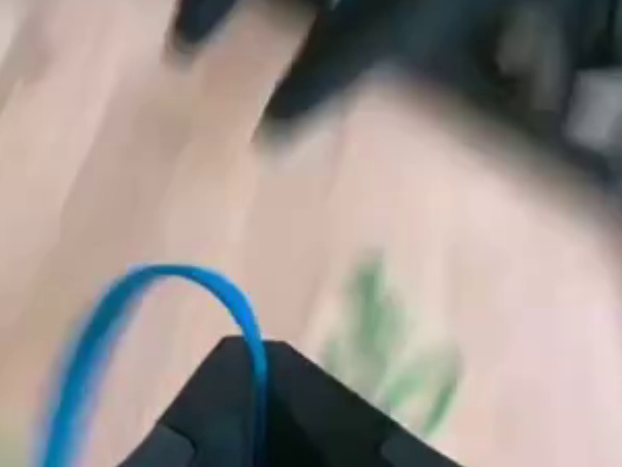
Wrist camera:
<question>Could you estimate how far the point at column 356, row 60 is from the camera (centimetres)? Reply in plain English.</question>
<answer>16.6 centimetres or so.</answer>
<question>Could you estimate how far the point at column 348, row 397 is from the camera (centimetres)? Reply in plain English.</question>
<answer>8.5 centimetres or so.</answer>
<question>Could you estimate how far the point at column 412, row 9 is from the camera (centimetres)? Reply in plain English.</question>
<answer>17.2 centimetres or so.</answer>
<question>Could you estimate how far the point at column 96, row 275 is from the camera (centimetres)? Reply in plain English.</question>
<answer>29.7 centimetres or so.</answer>
